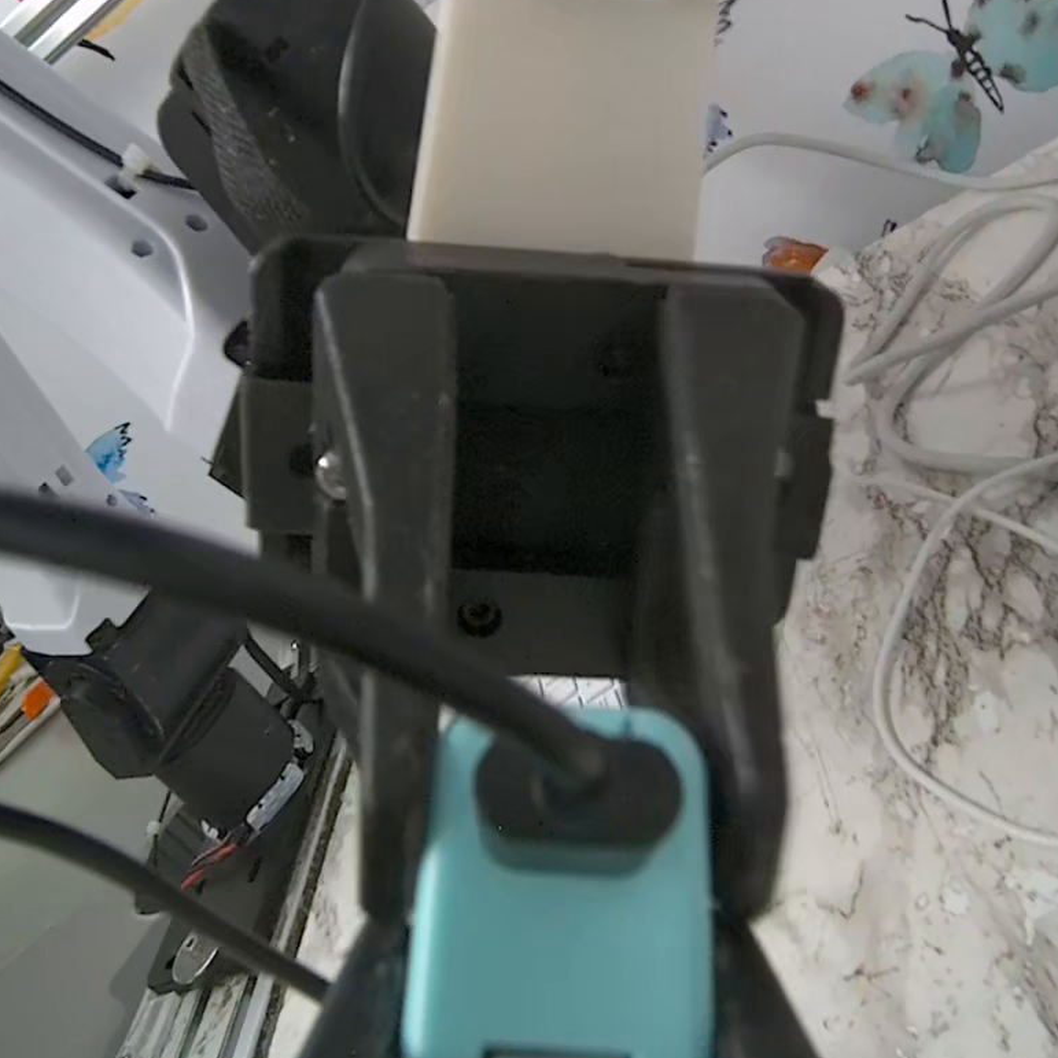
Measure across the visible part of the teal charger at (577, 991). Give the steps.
Real size ≈ 2.4 cm
Edge pixels: (405, 996), (712, 988)
Size in pixels = √((712 - 405)² + (996 - 988)²) = 307 px
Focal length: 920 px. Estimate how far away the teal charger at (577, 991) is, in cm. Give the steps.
Depth = focal length · real size / size in pixels = 920 · 2.4 / 307 = 7.2 cm
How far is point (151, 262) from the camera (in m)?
0.244
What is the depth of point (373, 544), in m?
0.096
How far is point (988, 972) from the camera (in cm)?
24.6
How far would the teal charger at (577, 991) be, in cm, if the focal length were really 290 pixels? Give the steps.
Depth = focal length · real size / size in pixels = 290 · 2.4 / 307 = 2.3 cm
